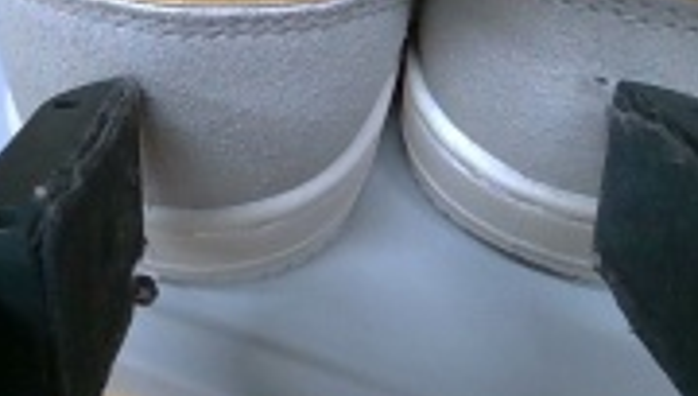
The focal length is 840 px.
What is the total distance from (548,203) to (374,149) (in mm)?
29

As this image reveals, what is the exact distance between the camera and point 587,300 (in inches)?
5.25

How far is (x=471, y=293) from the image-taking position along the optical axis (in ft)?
0.438

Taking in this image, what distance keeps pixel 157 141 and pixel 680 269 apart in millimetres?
61

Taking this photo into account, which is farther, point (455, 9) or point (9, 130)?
point (9, 130)

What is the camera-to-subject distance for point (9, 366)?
0.073 metres

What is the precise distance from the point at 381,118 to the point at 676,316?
0.185 feet

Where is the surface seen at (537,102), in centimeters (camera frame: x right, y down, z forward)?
(2.3, -1.2, 10.7)

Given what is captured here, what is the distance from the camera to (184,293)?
131mm

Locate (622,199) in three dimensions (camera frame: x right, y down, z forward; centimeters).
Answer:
(3.1, 0.0, 9.7)

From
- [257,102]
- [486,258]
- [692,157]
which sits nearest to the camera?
[692,157]

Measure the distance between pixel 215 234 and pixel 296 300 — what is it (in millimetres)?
17

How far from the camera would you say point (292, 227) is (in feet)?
0.421

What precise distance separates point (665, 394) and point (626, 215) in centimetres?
4.1

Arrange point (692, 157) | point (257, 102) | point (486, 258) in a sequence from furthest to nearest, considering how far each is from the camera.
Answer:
point (486, 258)
point (257, 102)
point (692, 157)

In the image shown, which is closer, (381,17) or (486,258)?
(381,17)

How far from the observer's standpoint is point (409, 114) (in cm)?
13.7

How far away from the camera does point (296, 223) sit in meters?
0.129

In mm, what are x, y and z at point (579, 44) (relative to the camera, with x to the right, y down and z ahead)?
(27, -18, 100)

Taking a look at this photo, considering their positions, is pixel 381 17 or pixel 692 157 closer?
pixel 692 157

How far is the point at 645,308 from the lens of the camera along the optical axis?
0.095 metres

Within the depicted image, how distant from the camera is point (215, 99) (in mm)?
107

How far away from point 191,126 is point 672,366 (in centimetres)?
6.1
